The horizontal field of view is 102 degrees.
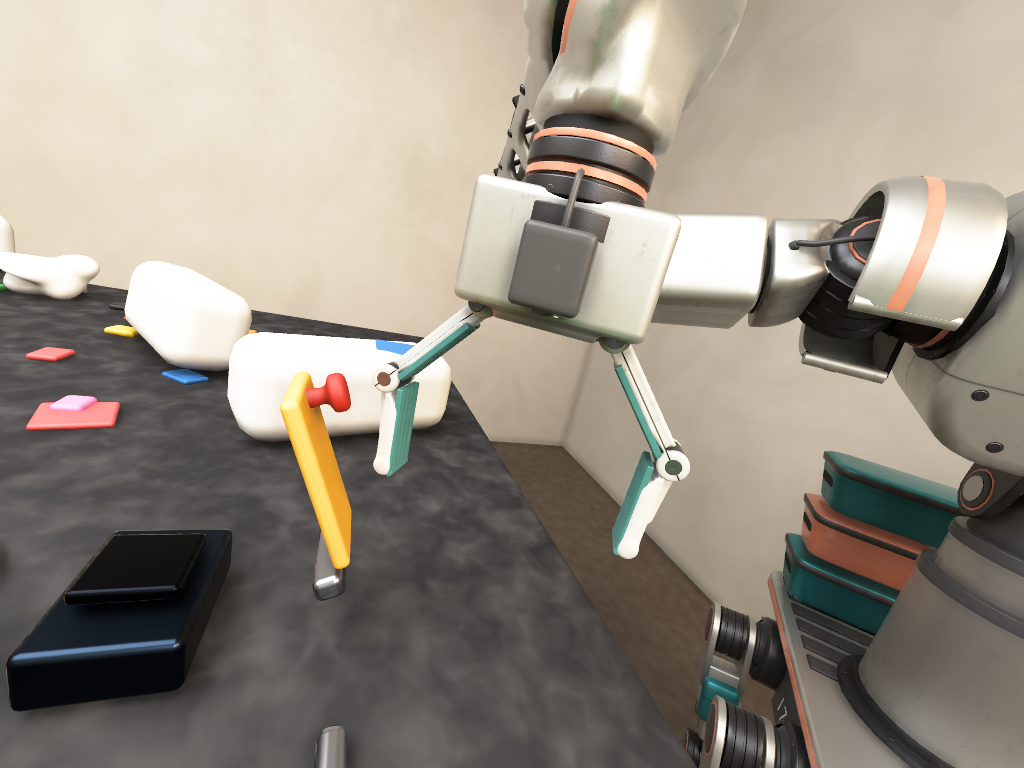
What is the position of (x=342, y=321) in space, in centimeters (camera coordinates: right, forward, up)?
(-83.5, 204.0, 30.8)

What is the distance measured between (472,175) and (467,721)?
2158 millimetres

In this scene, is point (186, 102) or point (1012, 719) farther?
point (186, 102)

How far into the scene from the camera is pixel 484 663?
0.950ft

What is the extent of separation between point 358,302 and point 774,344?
5.889ft

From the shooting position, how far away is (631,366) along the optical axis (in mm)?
220

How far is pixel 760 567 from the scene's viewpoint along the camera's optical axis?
1411 mm

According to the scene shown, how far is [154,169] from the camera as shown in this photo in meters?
1.64

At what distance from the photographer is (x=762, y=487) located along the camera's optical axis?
4.716ft

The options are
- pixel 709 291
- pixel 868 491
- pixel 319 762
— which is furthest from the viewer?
pixel 868 491

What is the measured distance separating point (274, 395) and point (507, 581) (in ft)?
1.06

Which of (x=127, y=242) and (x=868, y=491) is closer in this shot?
(x=868, y=491)

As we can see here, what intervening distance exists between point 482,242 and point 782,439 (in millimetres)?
1531

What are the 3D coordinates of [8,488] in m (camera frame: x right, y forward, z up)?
(-0.416, 0.342, -0.086)

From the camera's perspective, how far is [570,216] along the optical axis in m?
0.18

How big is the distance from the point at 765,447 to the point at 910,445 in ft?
1.31

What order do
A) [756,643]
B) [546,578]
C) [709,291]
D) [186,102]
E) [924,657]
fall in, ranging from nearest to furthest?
1. [546,578]
2. [709,291]
3. [924,657]
4. [756,643]
5. [186,102]

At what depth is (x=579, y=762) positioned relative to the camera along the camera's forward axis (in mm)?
243

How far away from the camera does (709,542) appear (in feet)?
5.27

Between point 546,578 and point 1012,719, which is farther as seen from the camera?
point 1012,719

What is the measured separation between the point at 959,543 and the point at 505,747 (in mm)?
604

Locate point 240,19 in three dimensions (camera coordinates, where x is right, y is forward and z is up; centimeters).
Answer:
(-103.5, 157.9, 139.0)

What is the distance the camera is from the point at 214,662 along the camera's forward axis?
25.0cm
